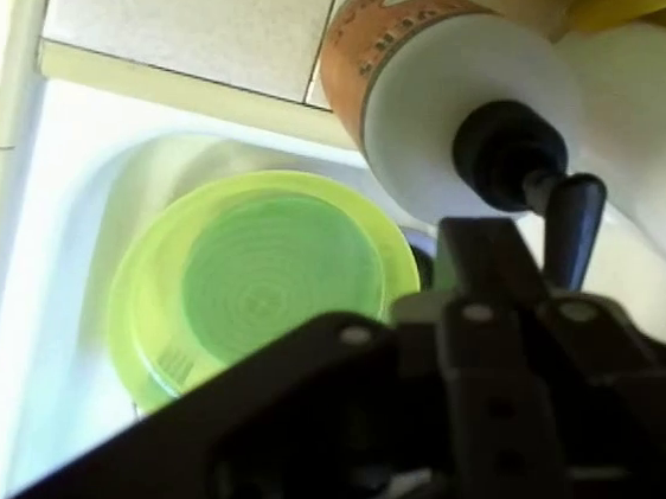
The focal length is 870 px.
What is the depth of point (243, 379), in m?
0.110
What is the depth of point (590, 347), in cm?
11.9
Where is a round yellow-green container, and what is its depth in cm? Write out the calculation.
Pixel: (269, 250)
Endpoints: (107, 326), (385, 216)
Size in the image = sqrt((385 - 107)^2 + (326 - 216)^2) = 299 px
Actual size ≈ 17.2 cm
Distance = focal length * actual size / size in the image = 870 * 17.2 / 299 = 50.0 cm
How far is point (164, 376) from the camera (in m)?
0.528
